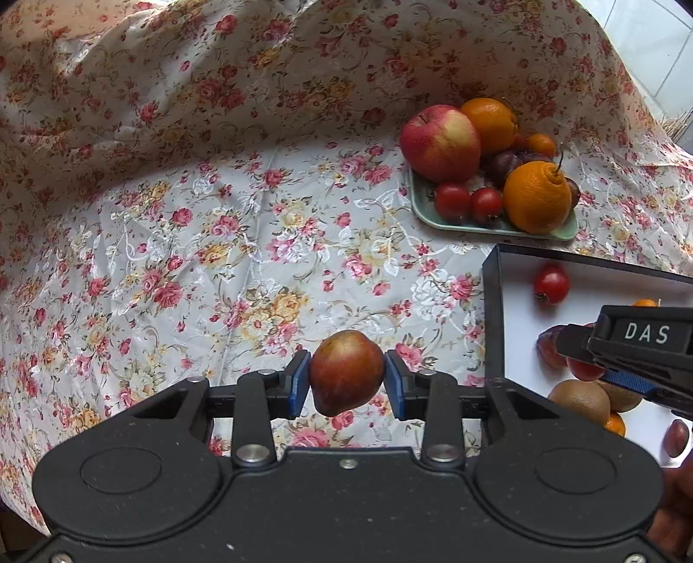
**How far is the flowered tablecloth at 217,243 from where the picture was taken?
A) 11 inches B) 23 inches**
A

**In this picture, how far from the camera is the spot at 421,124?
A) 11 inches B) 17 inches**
A

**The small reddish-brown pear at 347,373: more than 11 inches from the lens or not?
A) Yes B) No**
B

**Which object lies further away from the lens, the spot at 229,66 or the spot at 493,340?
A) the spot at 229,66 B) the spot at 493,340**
A

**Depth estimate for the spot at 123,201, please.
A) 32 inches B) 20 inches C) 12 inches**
C

